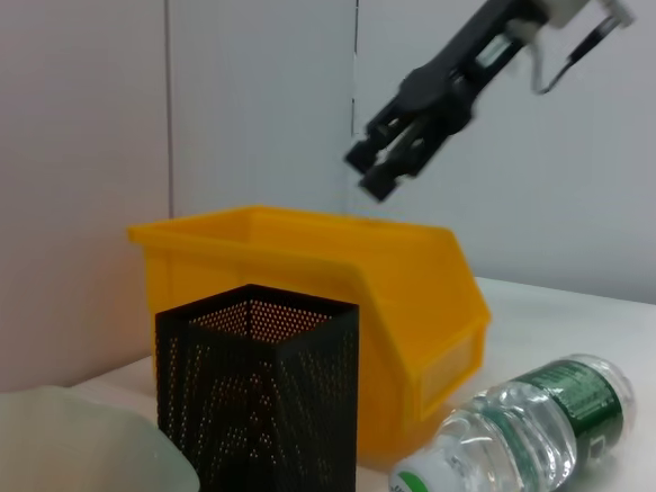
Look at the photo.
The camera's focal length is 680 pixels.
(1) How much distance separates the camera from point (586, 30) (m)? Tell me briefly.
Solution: About 0.774 meters from the camera.
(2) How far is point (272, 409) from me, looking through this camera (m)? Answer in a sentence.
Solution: That's 0.287 meters.
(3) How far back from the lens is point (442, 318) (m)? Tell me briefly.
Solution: Depth: 0.491 meters.
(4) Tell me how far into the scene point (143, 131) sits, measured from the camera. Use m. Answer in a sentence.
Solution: Point (143, 131) sits about 0.537 meters away.
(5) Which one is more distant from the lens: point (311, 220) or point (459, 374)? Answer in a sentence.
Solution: Point (311, 220) is the more distant one.
